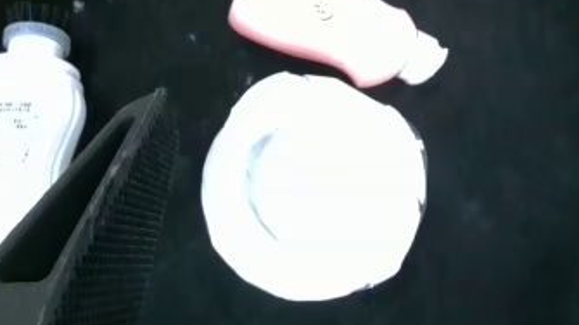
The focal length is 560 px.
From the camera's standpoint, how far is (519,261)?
29.3cm

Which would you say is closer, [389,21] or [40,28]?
[40,28]

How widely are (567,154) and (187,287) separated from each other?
0.23m

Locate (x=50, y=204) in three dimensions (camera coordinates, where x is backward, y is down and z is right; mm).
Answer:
(-87, 6, -35)

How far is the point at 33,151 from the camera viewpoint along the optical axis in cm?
22.2

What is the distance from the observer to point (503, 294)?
11.24 inches

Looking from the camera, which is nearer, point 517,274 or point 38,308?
point 38,308

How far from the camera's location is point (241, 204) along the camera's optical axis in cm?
23.8

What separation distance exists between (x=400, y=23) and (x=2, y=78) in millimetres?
187

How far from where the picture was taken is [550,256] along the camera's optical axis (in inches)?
11.70

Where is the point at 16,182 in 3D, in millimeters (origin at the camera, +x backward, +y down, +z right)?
(-218, 7, -101)

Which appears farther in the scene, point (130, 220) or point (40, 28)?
point (40, 28)

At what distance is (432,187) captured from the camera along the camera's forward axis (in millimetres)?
294

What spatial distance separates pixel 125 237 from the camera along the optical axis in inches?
3.71

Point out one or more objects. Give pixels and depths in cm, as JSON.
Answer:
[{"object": "white plate", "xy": [311, 191], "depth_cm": 24.9}]

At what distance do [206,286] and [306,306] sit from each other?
47mm

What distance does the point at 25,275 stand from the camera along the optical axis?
0.259 feet

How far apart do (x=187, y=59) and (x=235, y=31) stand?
3.0cm
